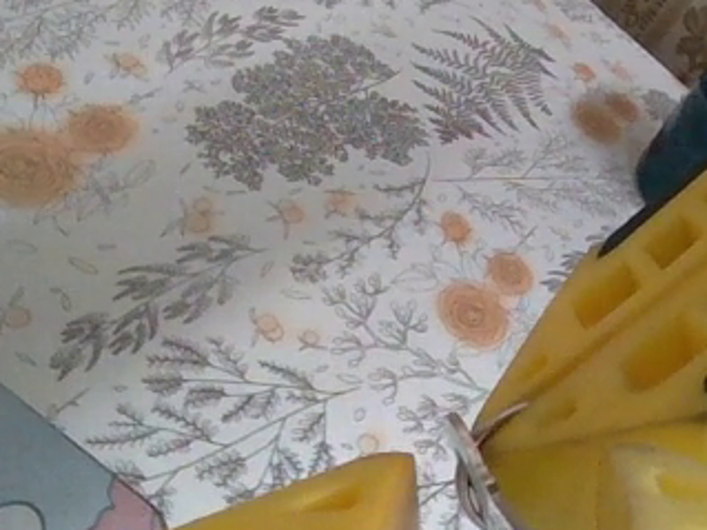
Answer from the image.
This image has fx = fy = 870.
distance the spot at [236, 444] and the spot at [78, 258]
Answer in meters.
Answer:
Approx. 0.104 metres
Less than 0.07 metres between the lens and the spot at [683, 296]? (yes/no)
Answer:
No
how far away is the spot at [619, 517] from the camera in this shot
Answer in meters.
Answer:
Approx. 0.079 metres
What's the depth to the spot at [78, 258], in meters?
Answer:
Approx. 0.388 metres
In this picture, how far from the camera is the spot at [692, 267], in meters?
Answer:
Approx. 0.107 metres
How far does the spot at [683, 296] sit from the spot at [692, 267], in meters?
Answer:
Approx. 0.007 metres
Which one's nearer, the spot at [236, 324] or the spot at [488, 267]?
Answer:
The spot at [236, 324]
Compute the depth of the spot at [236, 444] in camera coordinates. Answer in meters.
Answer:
Approx. 0.363 metres
